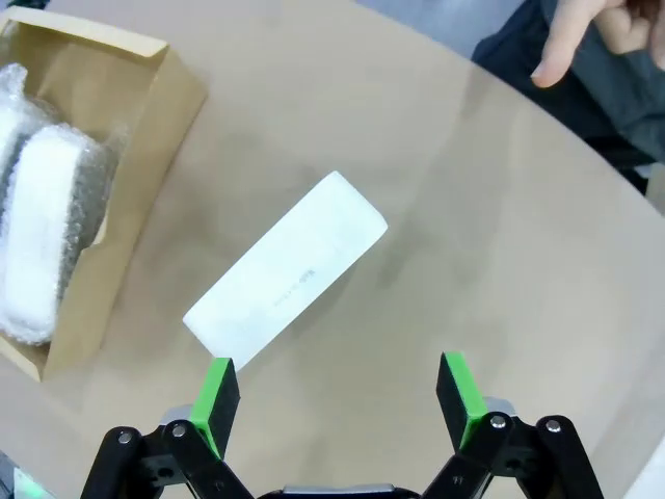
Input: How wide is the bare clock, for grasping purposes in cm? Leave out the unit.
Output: 4.7
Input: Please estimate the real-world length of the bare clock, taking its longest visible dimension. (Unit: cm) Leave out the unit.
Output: 13.0
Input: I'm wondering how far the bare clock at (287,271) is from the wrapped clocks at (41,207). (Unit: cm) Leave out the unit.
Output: 17.4
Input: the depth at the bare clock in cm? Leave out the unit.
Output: 21.3
